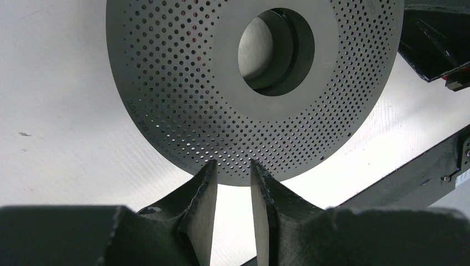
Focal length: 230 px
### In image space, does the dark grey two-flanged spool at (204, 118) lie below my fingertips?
No.

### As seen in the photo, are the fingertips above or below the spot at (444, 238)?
Above.

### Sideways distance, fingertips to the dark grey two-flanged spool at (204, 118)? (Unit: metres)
Left by 0.02 metres.

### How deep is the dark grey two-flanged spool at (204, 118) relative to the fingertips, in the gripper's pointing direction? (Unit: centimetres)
About 3 centimetres.

